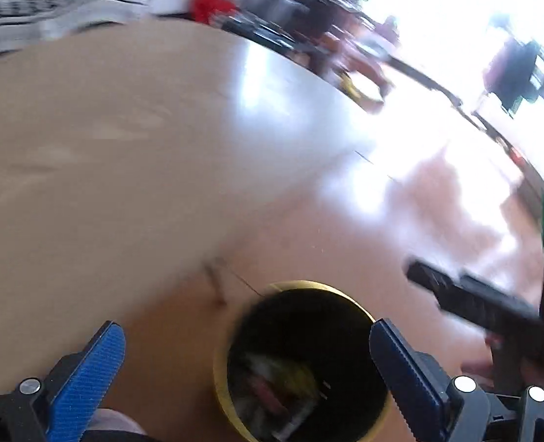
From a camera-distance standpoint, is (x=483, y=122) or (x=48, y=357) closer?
(x=48, y=357)

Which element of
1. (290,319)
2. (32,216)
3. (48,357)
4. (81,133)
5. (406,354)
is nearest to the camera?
(406,354)

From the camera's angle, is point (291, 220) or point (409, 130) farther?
point (409, 130)

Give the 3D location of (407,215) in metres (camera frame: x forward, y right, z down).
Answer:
(1.102, 0.530, -0.027)

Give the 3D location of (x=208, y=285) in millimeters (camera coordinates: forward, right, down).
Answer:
(684, -146, 149)

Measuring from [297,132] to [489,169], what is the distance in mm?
2364

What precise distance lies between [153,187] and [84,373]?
0.515 feet

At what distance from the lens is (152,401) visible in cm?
48.2

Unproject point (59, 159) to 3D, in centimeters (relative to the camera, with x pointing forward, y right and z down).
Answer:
(19.7, -17.0, -5.3)

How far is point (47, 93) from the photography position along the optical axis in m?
0.25

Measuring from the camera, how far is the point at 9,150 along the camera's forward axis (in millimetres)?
187

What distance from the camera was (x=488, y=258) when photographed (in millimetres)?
1139

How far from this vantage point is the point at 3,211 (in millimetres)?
152

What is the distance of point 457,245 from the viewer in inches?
43.33

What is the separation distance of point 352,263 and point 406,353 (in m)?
0.81

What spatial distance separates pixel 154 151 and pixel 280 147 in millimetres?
115

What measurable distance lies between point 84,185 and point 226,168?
112mm

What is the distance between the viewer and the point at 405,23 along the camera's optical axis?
2.51 metres

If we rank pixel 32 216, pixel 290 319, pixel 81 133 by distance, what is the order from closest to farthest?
pixel 32 216, pixel 81 133, pixel 290 319

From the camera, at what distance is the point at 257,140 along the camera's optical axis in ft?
0.91

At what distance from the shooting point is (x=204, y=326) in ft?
2.03

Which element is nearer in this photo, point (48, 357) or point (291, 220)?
point (48, 357)

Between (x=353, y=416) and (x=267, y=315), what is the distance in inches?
8.99
